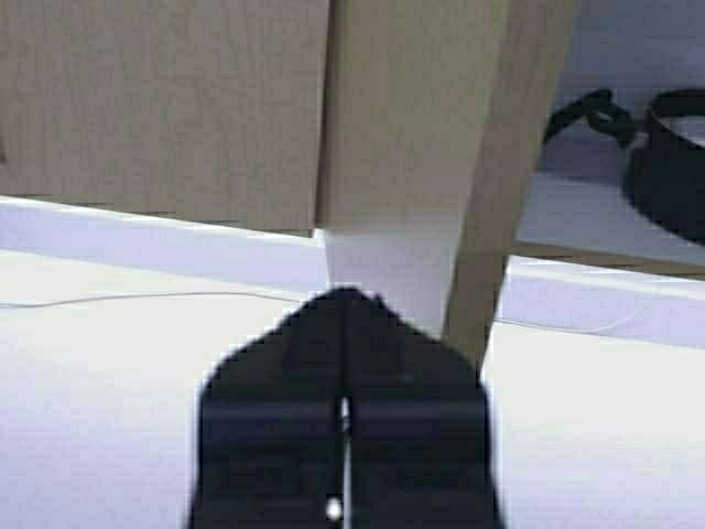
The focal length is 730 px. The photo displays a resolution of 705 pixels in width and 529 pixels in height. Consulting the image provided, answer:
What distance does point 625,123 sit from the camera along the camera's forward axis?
0.87 metres

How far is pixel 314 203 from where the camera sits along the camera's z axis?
2.257ft

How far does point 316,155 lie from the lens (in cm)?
66.3

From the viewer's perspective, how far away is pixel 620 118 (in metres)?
0.87

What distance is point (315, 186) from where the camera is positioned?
2.232 ft

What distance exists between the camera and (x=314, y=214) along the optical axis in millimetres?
695
